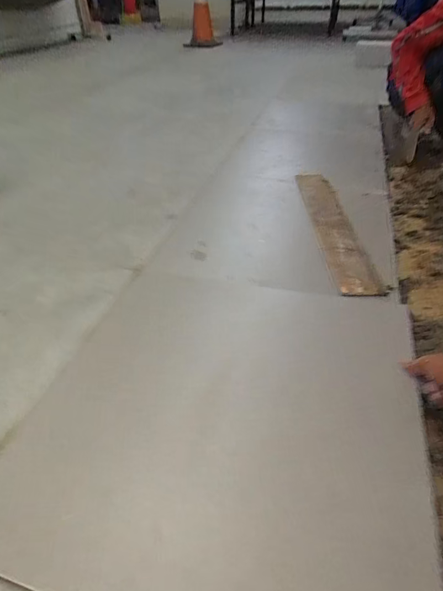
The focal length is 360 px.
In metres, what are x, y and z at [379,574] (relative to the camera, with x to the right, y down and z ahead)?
(0.181, 0.319, 0.408)

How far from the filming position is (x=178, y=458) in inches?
20.45

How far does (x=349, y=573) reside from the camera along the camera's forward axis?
1.358ft

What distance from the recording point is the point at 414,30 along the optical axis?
4.381 feet

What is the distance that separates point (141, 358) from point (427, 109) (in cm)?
144.1

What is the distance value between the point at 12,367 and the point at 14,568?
34.8cm

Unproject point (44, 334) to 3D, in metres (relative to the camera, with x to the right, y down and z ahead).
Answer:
(-0.362, 0.080, 0.731)

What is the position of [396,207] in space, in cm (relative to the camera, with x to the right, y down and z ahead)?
(57.3, -28.8, 116.8)

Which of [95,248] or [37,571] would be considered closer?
[37,571]

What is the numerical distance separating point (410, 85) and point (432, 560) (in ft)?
5.25

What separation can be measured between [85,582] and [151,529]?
8.6 centimetres

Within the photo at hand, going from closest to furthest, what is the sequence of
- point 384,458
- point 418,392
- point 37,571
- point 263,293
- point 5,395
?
point 37,571 < point 384,458 < point 418,392 < point 5,395 < point 263,293

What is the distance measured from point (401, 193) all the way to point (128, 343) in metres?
1.08

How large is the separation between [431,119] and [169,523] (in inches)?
62.10

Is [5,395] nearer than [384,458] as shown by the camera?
No

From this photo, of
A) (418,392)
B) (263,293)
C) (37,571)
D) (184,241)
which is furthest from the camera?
(184,241)

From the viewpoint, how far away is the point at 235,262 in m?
0.91

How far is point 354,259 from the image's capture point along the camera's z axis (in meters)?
0.90

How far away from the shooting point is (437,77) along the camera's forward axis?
1.32m

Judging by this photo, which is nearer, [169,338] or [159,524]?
[159,524]

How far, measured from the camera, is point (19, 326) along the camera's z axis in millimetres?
746

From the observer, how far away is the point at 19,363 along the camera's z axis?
2.230 feet

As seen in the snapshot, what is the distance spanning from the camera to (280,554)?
1.415 feet
